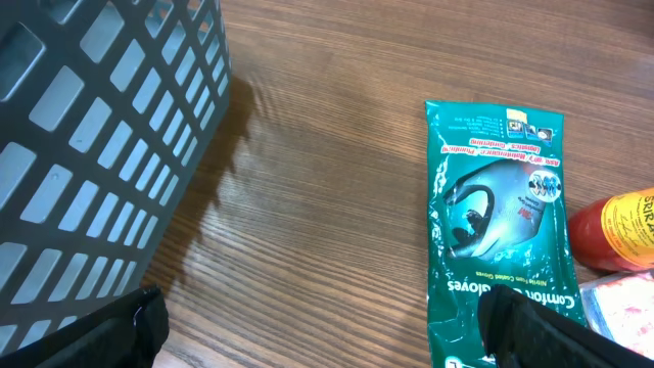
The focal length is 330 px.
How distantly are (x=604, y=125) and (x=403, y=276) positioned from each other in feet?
0.909

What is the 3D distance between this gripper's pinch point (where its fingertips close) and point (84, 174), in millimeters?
145

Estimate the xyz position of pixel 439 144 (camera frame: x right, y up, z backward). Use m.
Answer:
(0.109, 0.040, -0.322)

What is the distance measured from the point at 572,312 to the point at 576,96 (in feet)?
0.766

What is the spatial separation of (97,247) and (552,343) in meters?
0.225

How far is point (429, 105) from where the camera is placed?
1.122ft

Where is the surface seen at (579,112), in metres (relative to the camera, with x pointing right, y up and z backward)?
(0.273, 0.079, -0.356)

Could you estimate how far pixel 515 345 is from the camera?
0.272 ft

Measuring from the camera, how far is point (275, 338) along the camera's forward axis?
280mm

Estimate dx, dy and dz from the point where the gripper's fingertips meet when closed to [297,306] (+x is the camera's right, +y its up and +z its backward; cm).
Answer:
(-2.5, -7.1, -19.3)

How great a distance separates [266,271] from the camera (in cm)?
29.7

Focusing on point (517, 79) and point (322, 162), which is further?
point (517, 79)

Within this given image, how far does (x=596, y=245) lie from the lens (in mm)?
276

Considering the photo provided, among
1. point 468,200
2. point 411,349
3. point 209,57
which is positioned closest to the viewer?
point 209,57

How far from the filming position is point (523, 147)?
31.9 cm

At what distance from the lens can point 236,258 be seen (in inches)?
11.84

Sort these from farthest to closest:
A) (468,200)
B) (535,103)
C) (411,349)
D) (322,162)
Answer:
(535,103) > (322,162) > (468,200) > (411,349)

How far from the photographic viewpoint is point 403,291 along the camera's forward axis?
29.3 cm

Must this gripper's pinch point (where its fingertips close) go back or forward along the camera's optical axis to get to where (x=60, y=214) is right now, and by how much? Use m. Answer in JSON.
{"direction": "forward", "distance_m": 0.063}

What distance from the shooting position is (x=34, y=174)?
0.449 ft

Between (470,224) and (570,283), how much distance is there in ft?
0.315

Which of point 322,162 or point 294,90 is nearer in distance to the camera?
point 322,162

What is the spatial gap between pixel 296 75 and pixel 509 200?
25.1 centimetres

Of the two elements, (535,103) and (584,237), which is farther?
(535,103)

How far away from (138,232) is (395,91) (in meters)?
0.280

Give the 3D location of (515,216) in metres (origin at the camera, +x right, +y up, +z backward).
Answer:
(0.170, -0.028, -0.299)

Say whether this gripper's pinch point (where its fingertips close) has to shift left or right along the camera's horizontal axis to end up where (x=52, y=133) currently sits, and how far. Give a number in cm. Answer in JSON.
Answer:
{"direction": "left", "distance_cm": 11.5}
